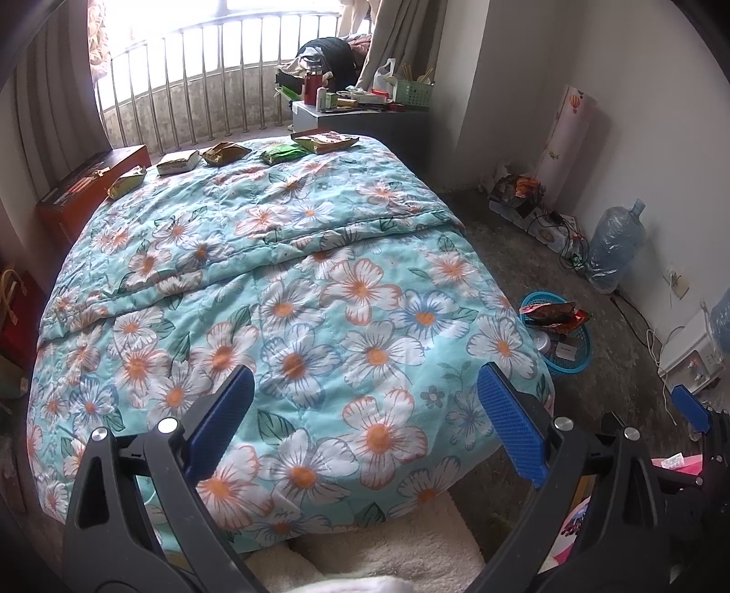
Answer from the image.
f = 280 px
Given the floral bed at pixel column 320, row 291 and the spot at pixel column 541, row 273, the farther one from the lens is the spot at pixel column 541, row 273.
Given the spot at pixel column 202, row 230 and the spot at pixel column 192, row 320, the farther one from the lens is the spot at pixel column 202, row 230.
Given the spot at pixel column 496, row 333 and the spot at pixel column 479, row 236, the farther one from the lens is the spot at pixel column 479, row 236.
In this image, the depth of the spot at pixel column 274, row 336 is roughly 0.223 meters.
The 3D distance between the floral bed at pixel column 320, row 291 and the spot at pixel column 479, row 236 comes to 1.095 meters.
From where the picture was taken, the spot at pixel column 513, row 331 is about 0.246 meters away.
